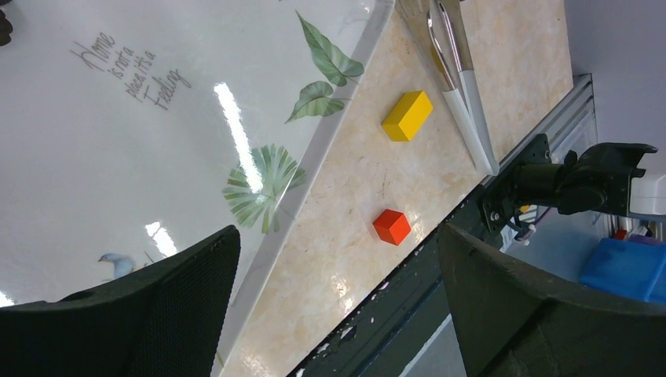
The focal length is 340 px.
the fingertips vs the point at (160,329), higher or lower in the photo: higher
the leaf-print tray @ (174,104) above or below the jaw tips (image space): above
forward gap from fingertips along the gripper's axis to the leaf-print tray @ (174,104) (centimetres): 11.0
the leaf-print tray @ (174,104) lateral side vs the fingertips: left
